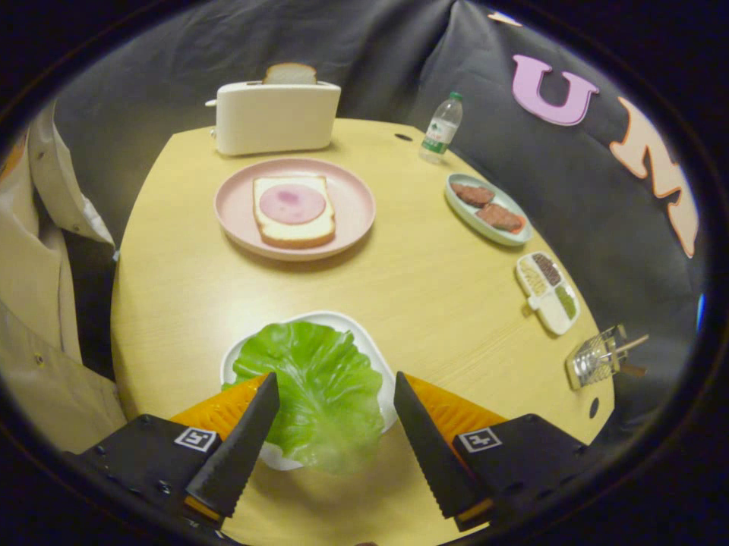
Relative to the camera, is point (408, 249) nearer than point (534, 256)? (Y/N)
Y
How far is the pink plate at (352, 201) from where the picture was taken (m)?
0.326 meters
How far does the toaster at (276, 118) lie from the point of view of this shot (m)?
0.317 meters
